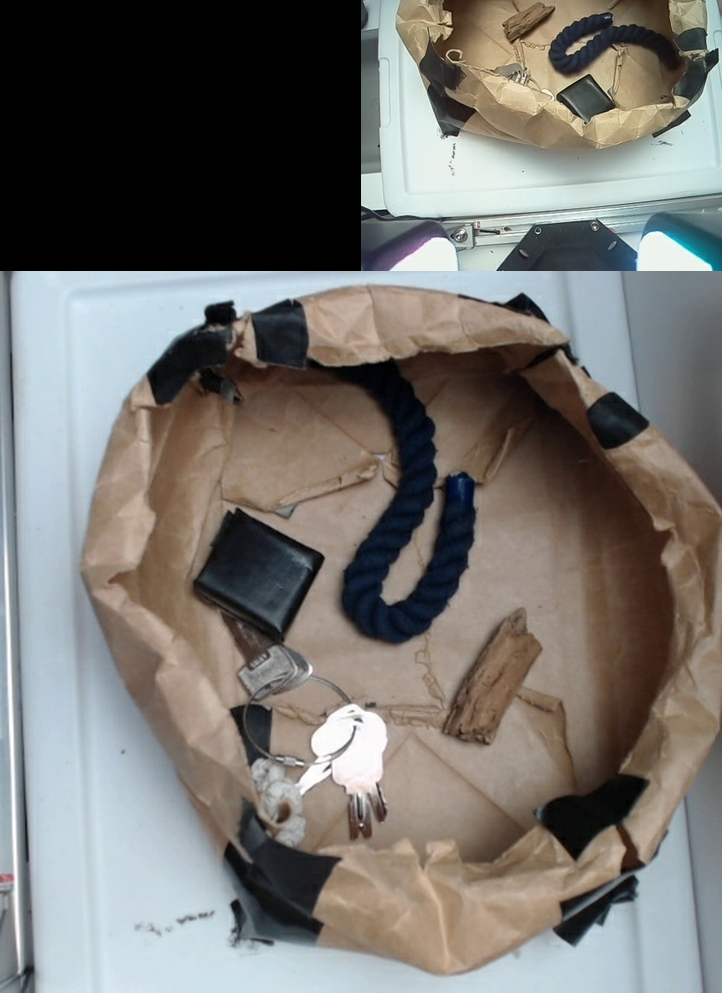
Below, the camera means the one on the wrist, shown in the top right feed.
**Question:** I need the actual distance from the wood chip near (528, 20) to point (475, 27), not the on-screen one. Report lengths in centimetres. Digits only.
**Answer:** 6

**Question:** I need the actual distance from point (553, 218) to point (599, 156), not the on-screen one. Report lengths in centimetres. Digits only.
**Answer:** 9

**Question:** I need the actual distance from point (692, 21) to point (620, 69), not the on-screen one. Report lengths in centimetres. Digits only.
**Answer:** 10

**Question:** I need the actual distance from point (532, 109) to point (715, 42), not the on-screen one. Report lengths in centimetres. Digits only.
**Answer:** 27

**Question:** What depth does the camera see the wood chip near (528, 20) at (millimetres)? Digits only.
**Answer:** 298

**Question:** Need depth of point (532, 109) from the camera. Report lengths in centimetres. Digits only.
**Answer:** 19

